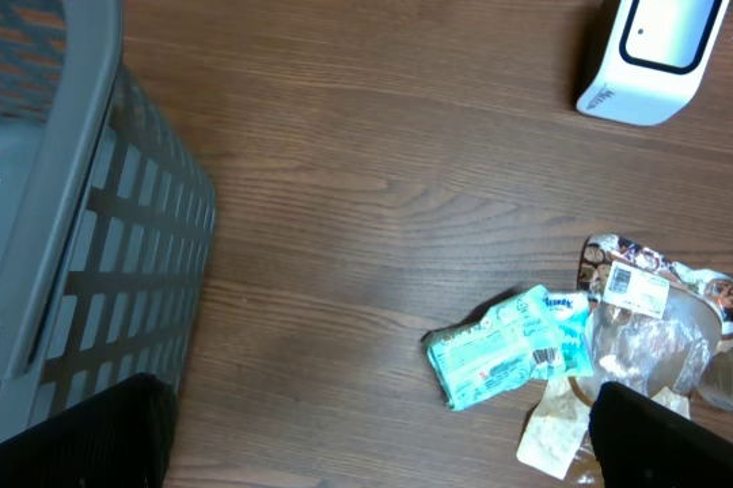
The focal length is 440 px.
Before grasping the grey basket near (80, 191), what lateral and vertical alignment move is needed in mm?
Left: 104mm, up: 22mm

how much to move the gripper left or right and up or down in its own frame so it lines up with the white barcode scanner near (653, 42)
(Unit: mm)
Right: 236mm, up: 64mm

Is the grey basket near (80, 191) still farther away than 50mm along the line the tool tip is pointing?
Yes

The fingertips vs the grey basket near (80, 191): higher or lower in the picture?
Lower

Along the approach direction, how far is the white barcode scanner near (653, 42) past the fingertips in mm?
About 344mm

